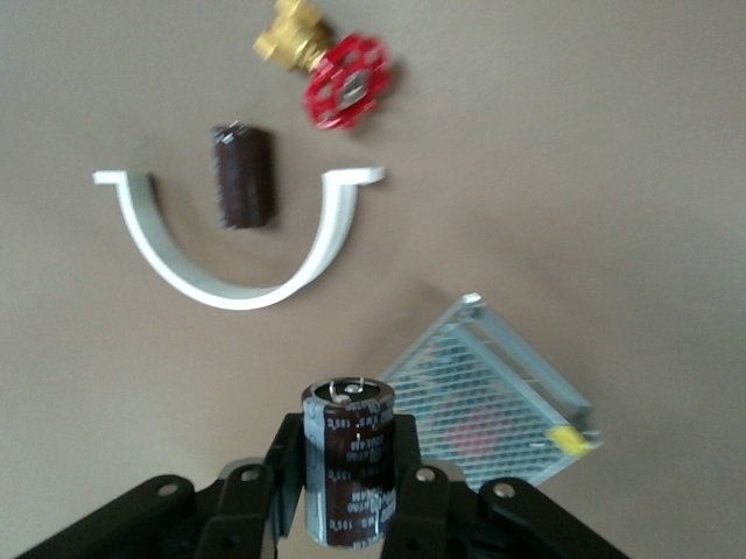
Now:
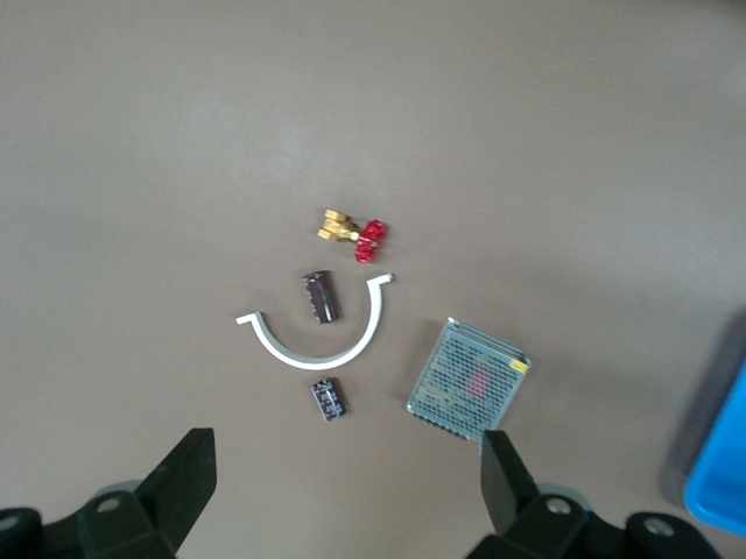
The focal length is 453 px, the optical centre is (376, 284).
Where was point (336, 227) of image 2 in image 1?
[290, 36]
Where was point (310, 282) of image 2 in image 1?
[221, 142]
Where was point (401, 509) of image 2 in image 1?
[301, 543]
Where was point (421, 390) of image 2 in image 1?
hidden
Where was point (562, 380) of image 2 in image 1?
[643, 478]
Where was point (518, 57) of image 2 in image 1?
out of view
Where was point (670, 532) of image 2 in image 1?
on the gripper
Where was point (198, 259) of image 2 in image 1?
[62, 43]
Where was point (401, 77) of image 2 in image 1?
out of view
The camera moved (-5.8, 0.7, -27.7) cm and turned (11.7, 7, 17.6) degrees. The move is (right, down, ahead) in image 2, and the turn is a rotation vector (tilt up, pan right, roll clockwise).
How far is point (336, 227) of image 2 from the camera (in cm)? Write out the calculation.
Match in image 1: (290, 36)
Lens distortion: small
Corrected for the turn = (290, 36) rotated by (-11.7, -7, -17.6) degrees = (185, 180)
Parallax in x = 185 - 336 = -151 px
Pixels from centre = 185 - 376 = -191 px
Depth = (focal length * move right - pixels from centre * move ahead) / parallax = (453 * (-5.8) - (-191) * (-27.7)) / (-151) = (-2627.4 - 5290.7) / (-151) = -7918.1 / (-151) = 52.4 cm
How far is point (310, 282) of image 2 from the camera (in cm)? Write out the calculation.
Match in image 1: (221, 142)
Lens distortion: small
Corrected for the turn = (221, 142) rotated by (-11.7, -7, -17.6) degrees = (140, 295)
Parallax in x = 140 - 310 = -170 px
Pixels from centre = 140 - 376 = -236 px
Depth = (focal length * move right - pixels from centre * move ahead) / parallax = (453 * (-5.8) - (-236) * (-27.7)) / (-170) = (-2627.4 - 6537.2) / (-170) = -9164.6 / (-170) = 53.9 cm
